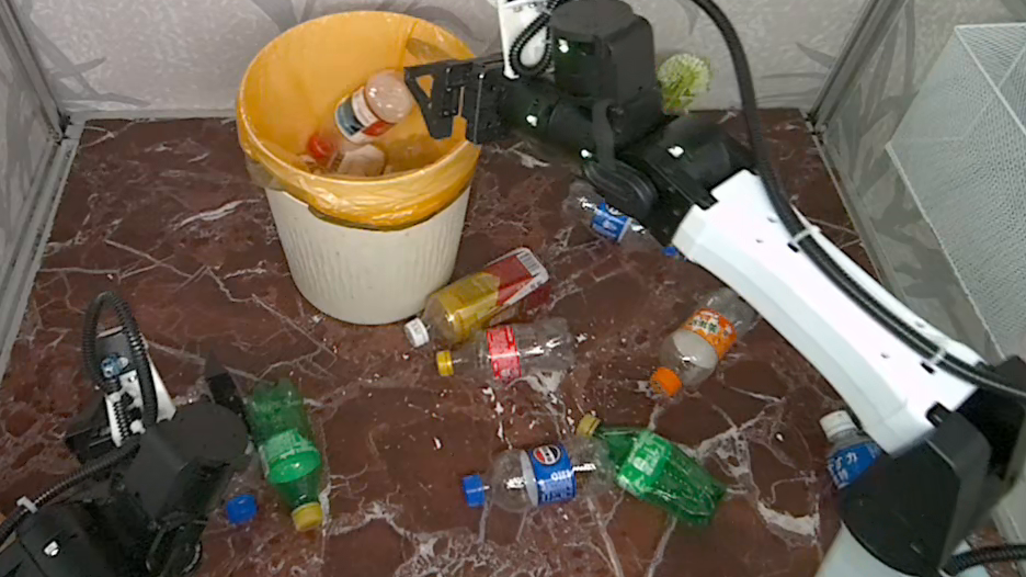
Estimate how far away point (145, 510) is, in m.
0.54
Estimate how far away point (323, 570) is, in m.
0.82
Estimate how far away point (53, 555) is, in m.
0.52
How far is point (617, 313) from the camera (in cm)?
101.7
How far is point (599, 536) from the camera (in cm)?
84.2
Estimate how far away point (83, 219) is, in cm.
111.3
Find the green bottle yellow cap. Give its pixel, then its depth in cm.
(277, 408), 87.6 cm
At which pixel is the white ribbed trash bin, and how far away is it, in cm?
(348, 272), 90.3 cm
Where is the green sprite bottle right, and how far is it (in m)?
(662, 474), 0.880 m
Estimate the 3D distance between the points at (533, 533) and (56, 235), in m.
0.72
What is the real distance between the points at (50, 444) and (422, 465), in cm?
42.0
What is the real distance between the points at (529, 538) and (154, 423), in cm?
46.7
